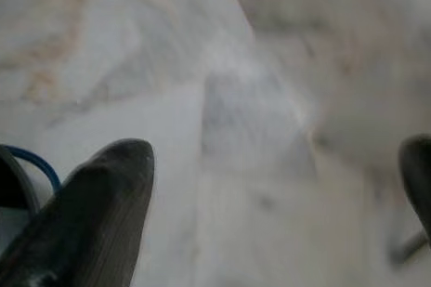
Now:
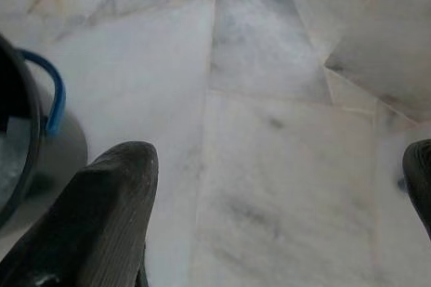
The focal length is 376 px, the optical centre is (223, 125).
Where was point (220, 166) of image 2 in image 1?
[214, 248]
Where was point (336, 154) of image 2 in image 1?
[328, 230]
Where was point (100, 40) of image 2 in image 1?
[93, 124]
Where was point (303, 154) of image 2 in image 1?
[296, 231]
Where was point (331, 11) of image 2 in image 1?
[314, 90]
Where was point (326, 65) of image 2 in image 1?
[313, 141]
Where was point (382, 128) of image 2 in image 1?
[370, 201]
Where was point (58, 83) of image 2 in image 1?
[55, 182]
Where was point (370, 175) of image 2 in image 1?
[362, 249]
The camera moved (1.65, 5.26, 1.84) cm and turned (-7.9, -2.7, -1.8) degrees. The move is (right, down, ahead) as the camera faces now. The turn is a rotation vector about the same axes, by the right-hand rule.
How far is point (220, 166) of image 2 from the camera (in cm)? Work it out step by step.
Match in image 1: (214, 248)
Lens distortion: small
Without the rotation = (214, 248) rotated by (7.9, 2.7, 1.8) degrees = (229, 193)
Shift in y = 193 - 166 = 27 px
Pixels from centre = 193 - 125 = 68 px
Depth = (focal length * move down - pixels from centre * move ahead) / shift = (376 * 5.26 - 68 * 1.84) / 27 = (1977.76 - 125.12) / 27 = 1852.64 / 27 = 68.6 cm
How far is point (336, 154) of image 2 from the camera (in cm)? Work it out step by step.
Match in image 1: (328, 230)
Lens distortion: small
Without the rotation = (328, 230) rotated by (7.9, 2.7, 1.8) degrees = (342, 180)
Shift in y = 180 - 154 = 26 px
Pixels from centre = 180 - 125 = 55 px
Depth = (focal length * move down - pixels from centre * move ahead) / shift = (376 * 5.26 - 55 * 1.84) / 26 = (1977.76 - 101.2) / 26 = 1876.56 / 26 = 72.2 cm
